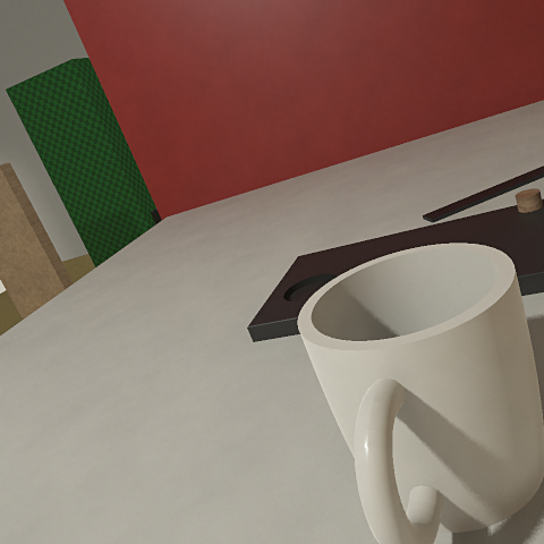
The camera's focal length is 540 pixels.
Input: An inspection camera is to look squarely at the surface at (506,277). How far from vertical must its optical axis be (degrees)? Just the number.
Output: 1
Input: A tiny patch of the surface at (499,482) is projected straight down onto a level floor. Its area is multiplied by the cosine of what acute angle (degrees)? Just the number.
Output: 84
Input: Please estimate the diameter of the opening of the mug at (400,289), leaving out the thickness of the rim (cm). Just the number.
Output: 6.3
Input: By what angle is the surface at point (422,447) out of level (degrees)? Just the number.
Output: 87
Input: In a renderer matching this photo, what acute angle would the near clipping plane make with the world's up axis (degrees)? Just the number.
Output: 18
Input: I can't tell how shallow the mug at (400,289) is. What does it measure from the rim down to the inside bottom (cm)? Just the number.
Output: 6.8
